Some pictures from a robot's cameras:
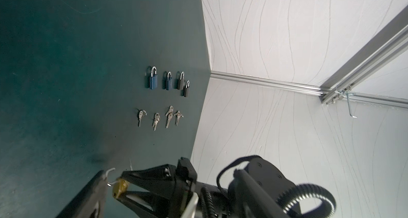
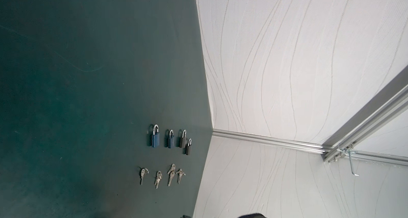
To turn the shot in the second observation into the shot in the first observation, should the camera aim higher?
no
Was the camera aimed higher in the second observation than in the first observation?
yes
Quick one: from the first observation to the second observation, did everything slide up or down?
down
